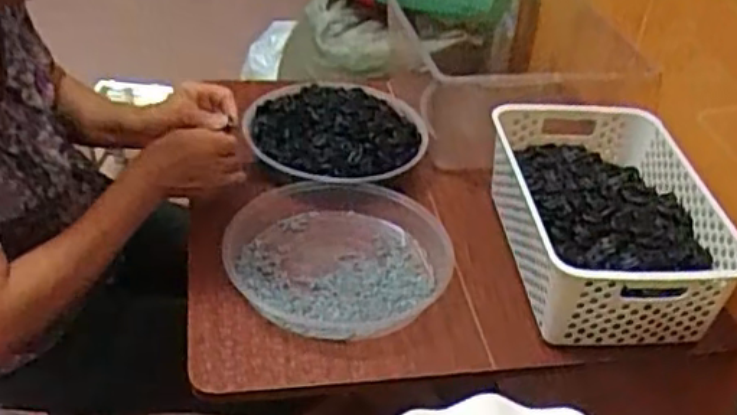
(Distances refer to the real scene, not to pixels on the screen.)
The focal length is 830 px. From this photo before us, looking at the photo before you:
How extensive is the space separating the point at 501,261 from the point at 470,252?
37mm

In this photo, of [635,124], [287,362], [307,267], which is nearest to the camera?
[287,362]

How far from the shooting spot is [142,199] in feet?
2.88

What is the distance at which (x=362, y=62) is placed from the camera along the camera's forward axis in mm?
1495

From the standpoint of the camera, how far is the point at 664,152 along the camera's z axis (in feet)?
3.26

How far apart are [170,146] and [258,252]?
6.21 inches

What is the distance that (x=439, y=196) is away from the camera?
3.380ft

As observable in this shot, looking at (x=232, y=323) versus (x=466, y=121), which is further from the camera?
(x=466, y=121)

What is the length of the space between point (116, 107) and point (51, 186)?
0.493ft

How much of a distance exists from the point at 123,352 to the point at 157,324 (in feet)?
0.17

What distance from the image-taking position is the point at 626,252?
831 millimetres

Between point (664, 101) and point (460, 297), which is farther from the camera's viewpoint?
point (664, 101)

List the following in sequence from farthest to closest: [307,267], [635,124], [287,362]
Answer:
[635,124] > [307,267] > [287,362]

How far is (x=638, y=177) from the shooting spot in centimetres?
99.6

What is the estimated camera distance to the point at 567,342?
0.82 meters

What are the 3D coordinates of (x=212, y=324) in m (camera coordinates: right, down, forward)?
(-0.153, 0.116, 0.821)

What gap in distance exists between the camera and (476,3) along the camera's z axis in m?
1.45

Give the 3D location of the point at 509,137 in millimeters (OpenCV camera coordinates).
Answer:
(173, -86, 1005)

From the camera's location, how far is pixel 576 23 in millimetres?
1324

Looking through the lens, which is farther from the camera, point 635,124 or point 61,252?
point 635,124

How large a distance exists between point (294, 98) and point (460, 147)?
22.8 centimetres

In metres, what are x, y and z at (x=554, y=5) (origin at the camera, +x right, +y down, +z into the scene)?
(0.296, -0.322, 1.311)

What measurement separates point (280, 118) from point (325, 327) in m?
0.34
